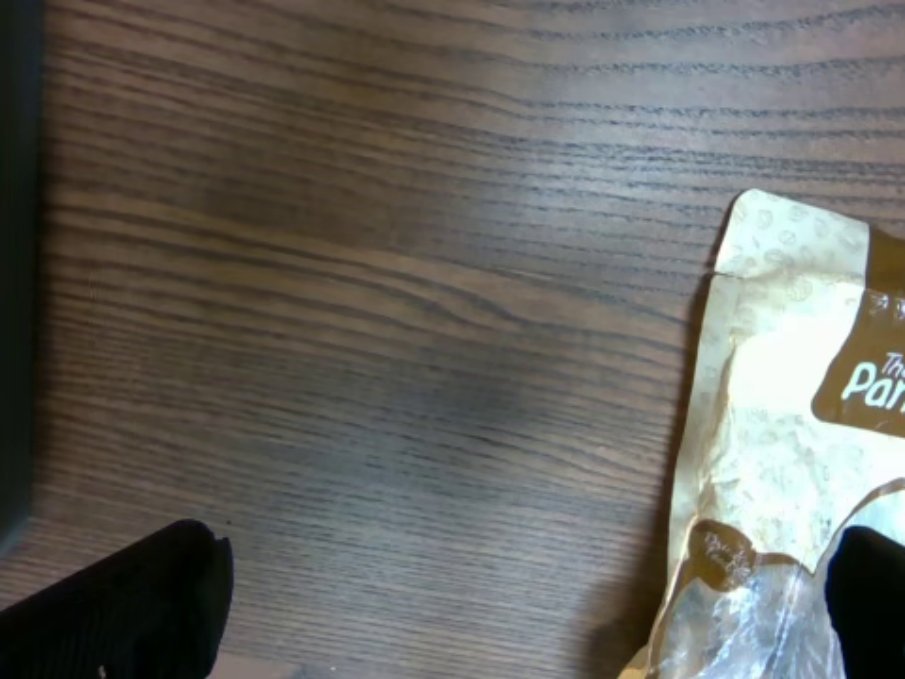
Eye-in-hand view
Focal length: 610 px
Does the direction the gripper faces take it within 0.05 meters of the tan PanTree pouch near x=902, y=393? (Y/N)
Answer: N
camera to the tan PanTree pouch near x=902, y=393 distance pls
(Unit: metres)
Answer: 0.194
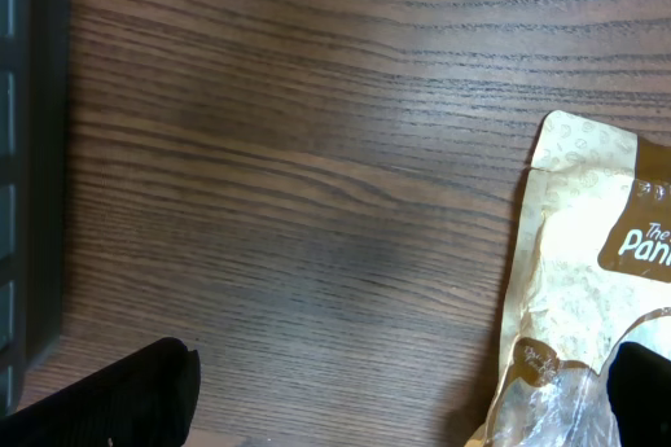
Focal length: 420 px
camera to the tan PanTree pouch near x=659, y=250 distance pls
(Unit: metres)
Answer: 0.194
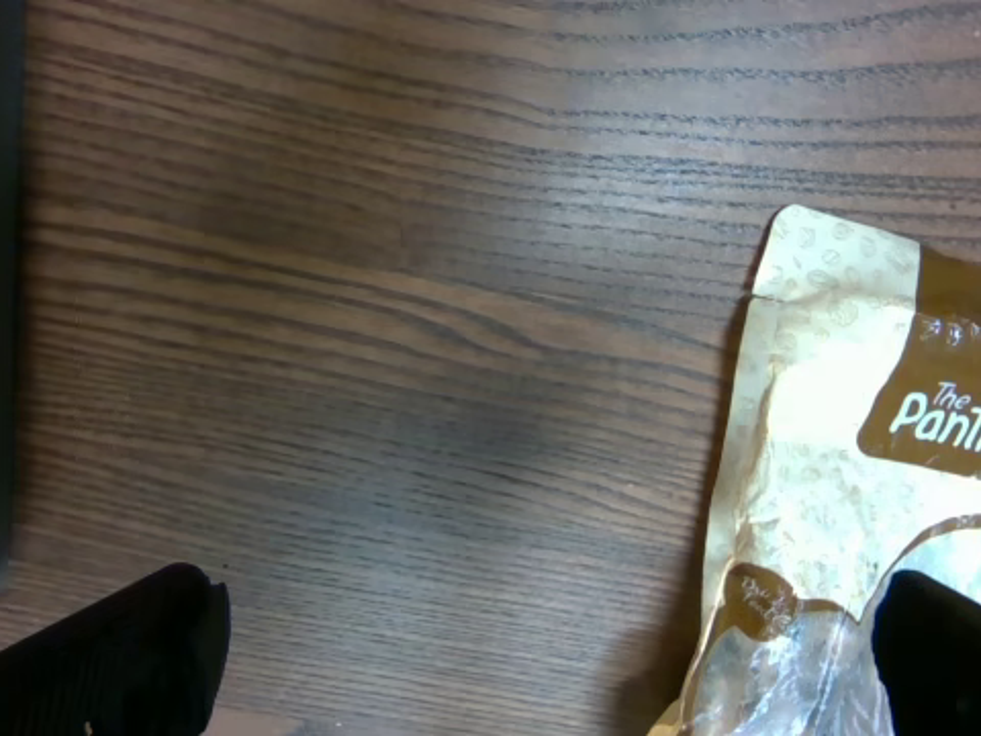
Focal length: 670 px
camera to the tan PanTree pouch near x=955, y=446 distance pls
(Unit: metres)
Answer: 0.196
